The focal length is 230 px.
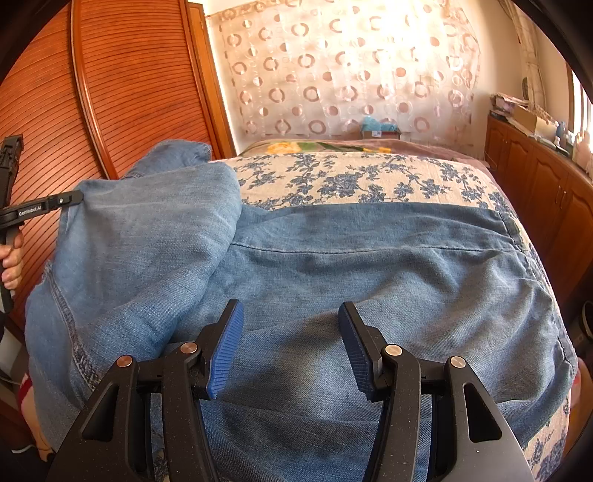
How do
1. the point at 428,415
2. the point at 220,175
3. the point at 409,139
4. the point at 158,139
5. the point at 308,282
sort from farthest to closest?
the point at 409,139
the point at 158,139
the point at 220,175
the point at 308,282
the point at 428,415

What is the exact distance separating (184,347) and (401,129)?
204.7cm

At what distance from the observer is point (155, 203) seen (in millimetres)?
174

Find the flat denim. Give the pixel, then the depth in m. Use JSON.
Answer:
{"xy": [371, 267], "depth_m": 0.157}

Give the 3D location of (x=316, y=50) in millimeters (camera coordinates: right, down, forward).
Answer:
(214, -1588, 1339)

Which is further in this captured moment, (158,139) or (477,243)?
(158,139)

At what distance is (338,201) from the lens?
0.795 ft

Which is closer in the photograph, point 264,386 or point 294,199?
point 264,386

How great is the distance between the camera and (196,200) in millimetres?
170

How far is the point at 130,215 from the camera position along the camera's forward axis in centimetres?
17.1

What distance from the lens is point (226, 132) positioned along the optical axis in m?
2.043

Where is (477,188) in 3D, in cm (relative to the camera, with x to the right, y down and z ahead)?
(25.3, -7.7, 22.3)

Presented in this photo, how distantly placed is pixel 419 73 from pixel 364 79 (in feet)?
1.555

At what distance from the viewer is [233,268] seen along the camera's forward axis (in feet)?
0.547

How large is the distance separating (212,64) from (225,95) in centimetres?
37.0

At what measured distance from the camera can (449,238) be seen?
159mm

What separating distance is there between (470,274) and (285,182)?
0.245m

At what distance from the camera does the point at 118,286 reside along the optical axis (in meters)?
0.133
